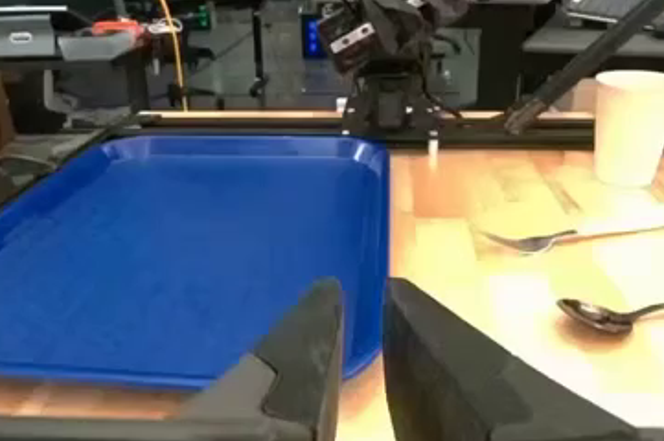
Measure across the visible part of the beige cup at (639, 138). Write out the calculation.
Actual size ≈ 12.7 cm
Opposite edges: (637, 187), (642, 73)
Apparent size = √((642 - 637)² + (187 - 73)²) = 114 px
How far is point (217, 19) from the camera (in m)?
3.60
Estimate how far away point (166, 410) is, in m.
0.34
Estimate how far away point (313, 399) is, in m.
0.06
